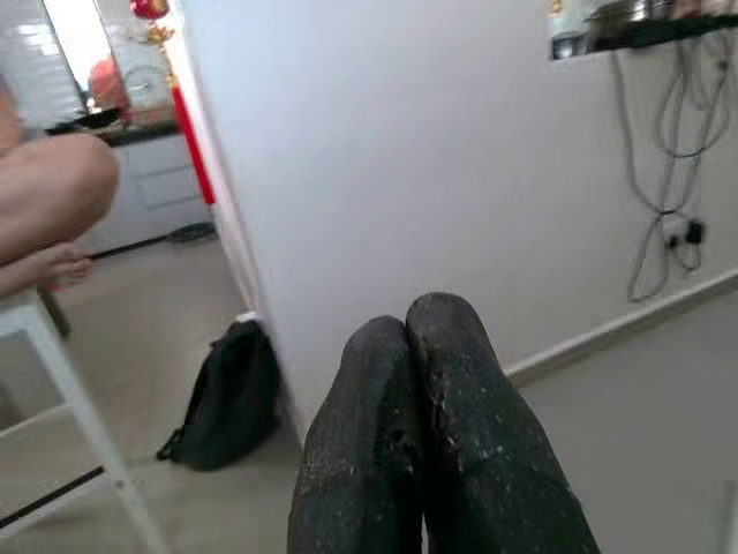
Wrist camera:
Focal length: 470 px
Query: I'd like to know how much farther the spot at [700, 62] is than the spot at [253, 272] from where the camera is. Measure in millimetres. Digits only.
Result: 171
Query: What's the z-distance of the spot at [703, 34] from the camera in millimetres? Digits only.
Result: 1045
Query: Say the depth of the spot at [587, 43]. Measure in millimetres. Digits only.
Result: 986
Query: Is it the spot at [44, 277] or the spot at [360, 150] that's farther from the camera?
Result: spot at [360, 150]
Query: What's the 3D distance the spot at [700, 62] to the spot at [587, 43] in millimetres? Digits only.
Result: 315
